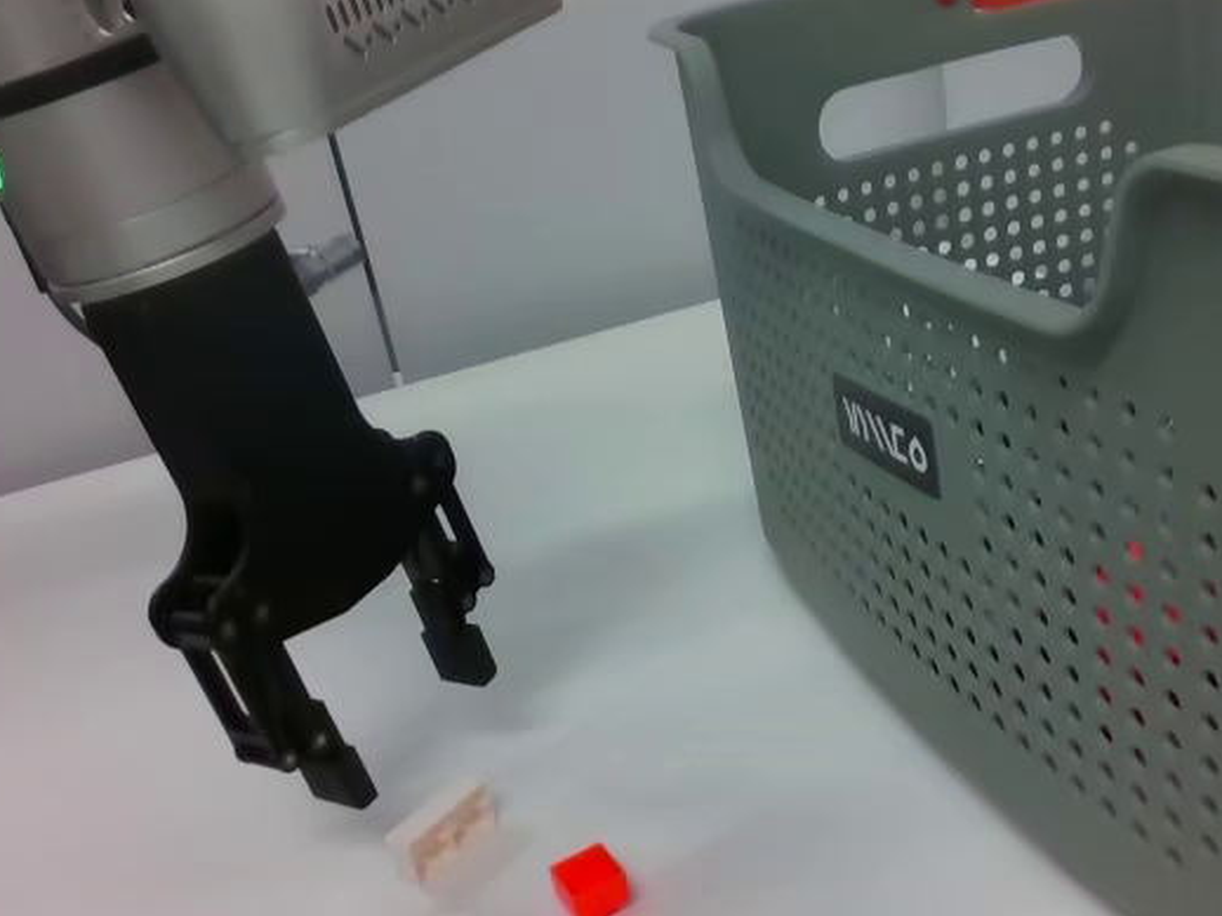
Could you tell me how long the small white block at <460, 813> is in the real world, in cm?
Answer:
3.6 cm
How far is the red block at <592, 879> from where the picture was taken, in cm?
Answer:
38.1 cm
Let me know the depth of the small white block at <460, 813>. (in cm)
Answer:
42.2 cm
